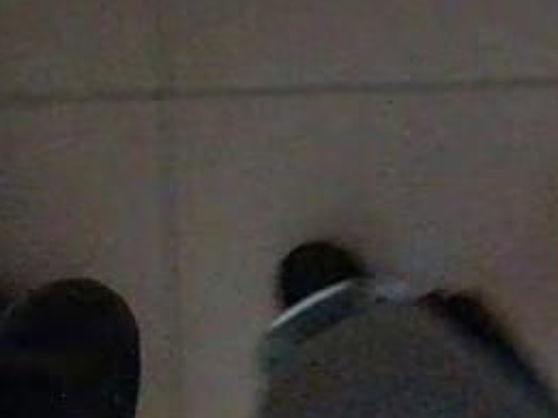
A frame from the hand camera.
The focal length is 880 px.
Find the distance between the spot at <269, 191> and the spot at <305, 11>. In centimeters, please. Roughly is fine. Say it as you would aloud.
Thirteen centimetres.
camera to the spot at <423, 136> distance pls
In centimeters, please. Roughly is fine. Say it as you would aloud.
Sixty-two centimetres.
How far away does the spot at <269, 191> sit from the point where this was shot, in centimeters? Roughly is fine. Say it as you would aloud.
Sixty-three centimetres.
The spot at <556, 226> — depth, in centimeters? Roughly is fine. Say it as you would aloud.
Sixty-one centimetres.
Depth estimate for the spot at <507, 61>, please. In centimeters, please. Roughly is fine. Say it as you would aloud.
Sixty-one centimetres.
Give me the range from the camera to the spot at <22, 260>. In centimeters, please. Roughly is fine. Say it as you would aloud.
Sixty-five centimetres.
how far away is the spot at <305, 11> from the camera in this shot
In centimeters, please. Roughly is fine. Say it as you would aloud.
Sixty-two centimetres.
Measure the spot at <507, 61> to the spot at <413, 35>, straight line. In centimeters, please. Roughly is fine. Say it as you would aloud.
Seven centimetres.
